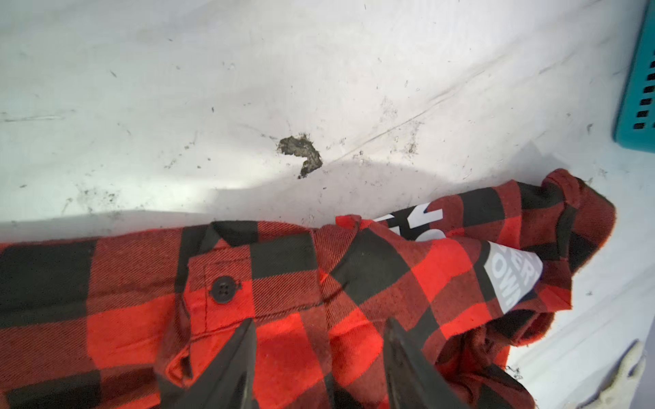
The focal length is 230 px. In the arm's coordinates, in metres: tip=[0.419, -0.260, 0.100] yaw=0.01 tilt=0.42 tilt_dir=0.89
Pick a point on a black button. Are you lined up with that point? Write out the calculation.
Black button: pixel (223, 288)
Spot straight below the gripper: (303, 288)
Error right in the picture ≈ -0.042 m
Error up in the picture ≈ 0.002 m
Picture right, in the arm's axes = (cos(yaw), sin(yaw)) = (cos(0.01), sin(0.01)) = (1.000, 0.010)
Picture up, in the arm's axes = (-sin(yaw), cos(yaw)) = (-0.010, 1.000)
Move = error right * picture right + error up * picture up = -0.042 * (1.000, 0.010) + 0.002 * (-0.010, 1.000) = (-0.042, 0.002) m
Goal = tip + move = (0.419, -0.260) + (-0.042, 0.002) = (0.377, -0.258) m
Distance to move = sqrt((-0.042)^2 + 0.002^2) = 0.042 m
Lined up (within 0.02 m)? 0.042 >= 0.02, so no
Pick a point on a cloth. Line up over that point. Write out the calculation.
Cloth: pixel (117, 327)
Spot straight below the gripper: (303, 288)
Error right in the picture ≈ -0.101 m
Error up in the picture ≈ -0.019 m
Picture right, in the arm's axes = (cos(yaw), sin(yaw)) = (cos(0.01), sin(0.01)) = (1.000, 0.010)
Picture up, in the arm's axes = (-sin(yaw), cos(yaw)) = (-0.010, 1.000)
Move = error right * picture right + error up * picture up = -0.101 * (1.000, 0.010) + (-0.019) * (-0.010, 1.000) = (-0.101, -0.020) m
Goal = tip + move = (0.419, -0.260) + (-0.101, -0.020) = (0.318, -0.280) m
Distance to move = sqrt((-0.101)^2 + (-0.020)^2) = 0.103 m
Lined up before the move (within 0.02 m)? 0.103 >= 0.02, so no
